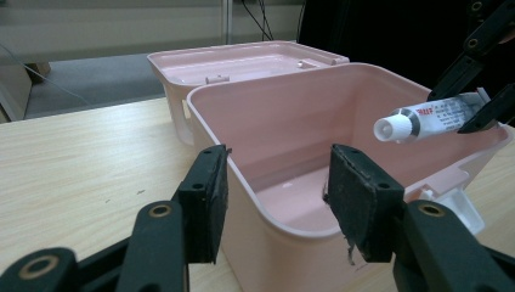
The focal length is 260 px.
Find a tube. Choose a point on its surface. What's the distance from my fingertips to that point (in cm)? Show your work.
Where the fingertips would meet: pixel (280, 163), depth ≈ 11.4 cm
Tube: pixel (424, 119), depth ≈ 15.6 cm
Forward = object depth − fingertip depth = 15.6 − 11.4 = 4.2 cm
Right of the fingertips ≈ 9.0 cm
Down from the fingertips ≈ -2.3 cm
Distance = √(forward² + right² + down²) = √(4.2² + 9.0² + (-2.3)²) = 10.2 cm
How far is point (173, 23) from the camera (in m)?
1.423
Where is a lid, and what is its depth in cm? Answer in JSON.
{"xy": [197, 67], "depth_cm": 35.9}
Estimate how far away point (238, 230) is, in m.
0.169
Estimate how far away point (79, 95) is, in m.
1.647
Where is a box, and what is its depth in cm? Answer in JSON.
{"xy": [277, 117], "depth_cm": 27.5}
